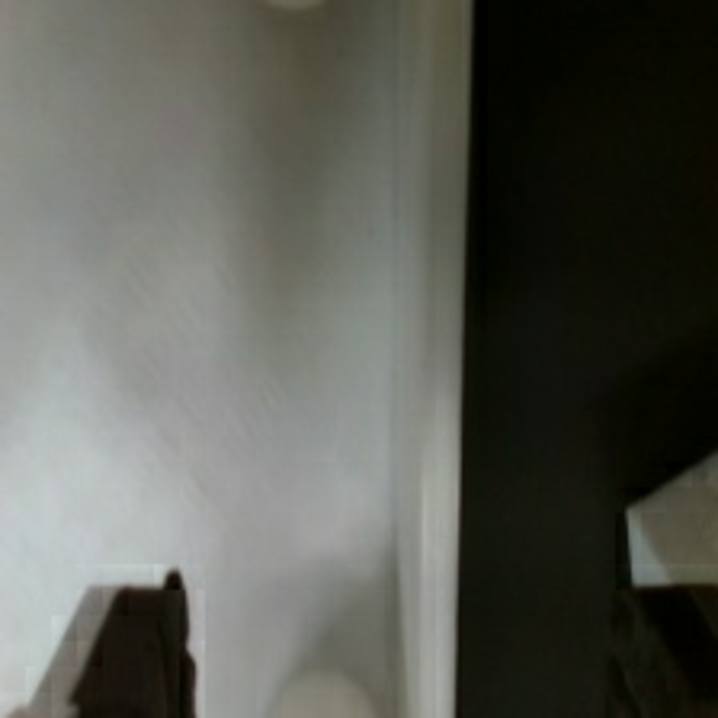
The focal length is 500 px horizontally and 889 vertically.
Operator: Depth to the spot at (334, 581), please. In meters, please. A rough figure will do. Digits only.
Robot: 0.12
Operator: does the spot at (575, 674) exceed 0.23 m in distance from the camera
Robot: no
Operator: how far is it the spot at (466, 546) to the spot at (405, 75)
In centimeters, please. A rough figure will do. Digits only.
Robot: 6
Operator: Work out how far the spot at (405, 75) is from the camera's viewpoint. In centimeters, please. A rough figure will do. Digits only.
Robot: 10
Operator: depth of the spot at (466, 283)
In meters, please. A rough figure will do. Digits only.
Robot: 0.11
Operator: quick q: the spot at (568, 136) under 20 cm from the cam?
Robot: yes
